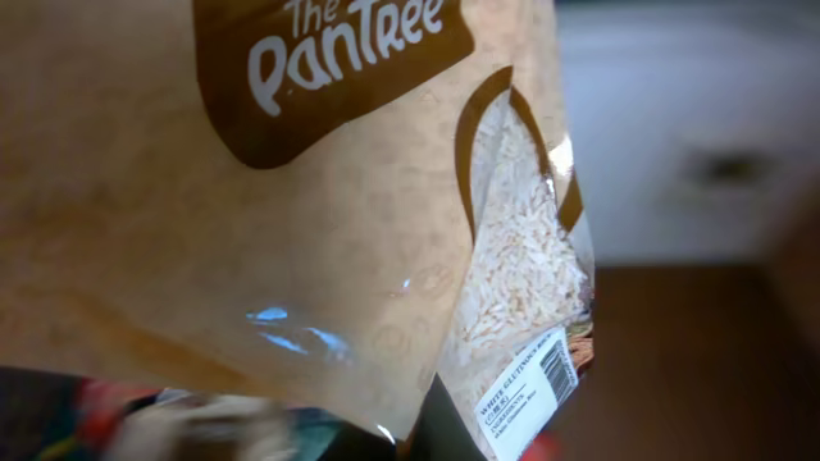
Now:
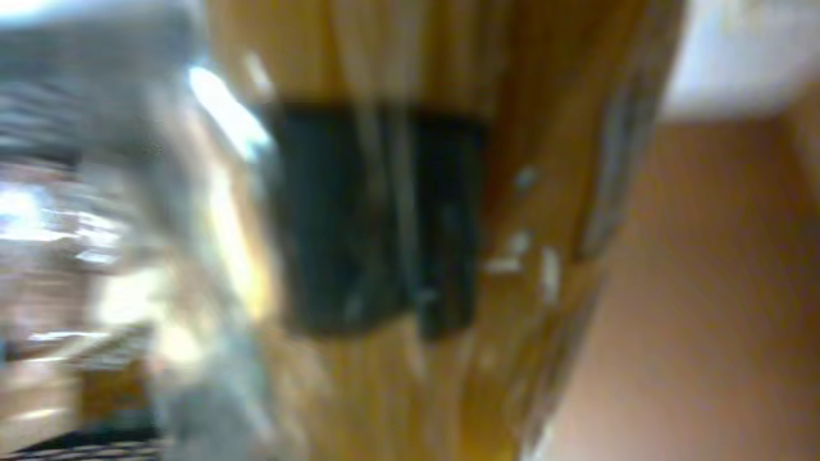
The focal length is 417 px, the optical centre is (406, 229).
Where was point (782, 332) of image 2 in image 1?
[784, 427]
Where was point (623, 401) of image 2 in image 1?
out of view
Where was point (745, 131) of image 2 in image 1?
[711, 253]
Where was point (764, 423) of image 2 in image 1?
out of view
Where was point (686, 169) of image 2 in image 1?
[668, 286]
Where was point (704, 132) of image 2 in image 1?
[677, 255]
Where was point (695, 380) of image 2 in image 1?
out of view
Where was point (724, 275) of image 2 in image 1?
[719, 375]
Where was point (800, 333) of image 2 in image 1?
[801, 428]
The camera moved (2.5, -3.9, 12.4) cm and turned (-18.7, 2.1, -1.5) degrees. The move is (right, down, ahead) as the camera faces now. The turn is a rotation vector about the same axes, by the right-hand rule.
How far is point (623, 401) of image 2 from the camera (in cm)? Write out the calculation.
Same point in image 1: out of view, so can't triangulate
Depth ≈ 44.3 cm
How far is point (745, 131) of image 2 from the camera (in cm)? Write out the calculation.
Same point in image 1: (711, 253)
Lens distortion: small
Without the rotation = (711, 253) rotated by (18.7, -2.1, 1.5) degrees = (698, 123)
Shift in x = 698 − 745 = -47 px
Pixels from centre = 698 − 406 = 292 px
Depth = (focal length × move right − pixels from centre × move ahead) ÷ shift = (417 × 2.5 − 292 × 12.4) ÷ (-47) = (1042.5 − 3620.8) ÷ (-47) = -2578.3 ÷ (-47) = 54.9 cm
